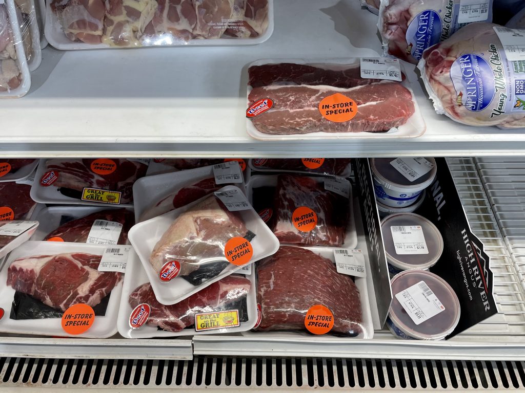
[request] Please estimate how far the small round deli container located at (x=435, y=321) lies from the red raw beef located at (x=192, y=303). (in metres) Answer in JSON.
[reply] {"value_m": 0.374}
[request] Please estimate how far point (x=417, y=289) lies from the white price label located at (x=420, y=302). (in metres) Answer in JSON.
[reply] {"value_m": 0.021}
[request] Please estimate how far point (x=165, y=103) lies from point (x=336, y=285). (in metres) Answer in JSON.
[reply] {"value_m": 0.400}
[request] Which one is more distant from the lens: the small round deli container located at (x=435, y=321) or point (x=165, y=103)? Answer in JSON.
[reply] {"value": "small round deli container located at (x=435, y=321)"}
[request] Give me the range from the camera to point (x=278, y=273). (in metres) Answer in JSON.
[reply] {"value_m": 0.931}
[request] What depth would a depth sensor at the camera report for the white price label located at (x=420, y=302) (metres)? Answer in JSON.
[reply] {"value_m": 0.899}
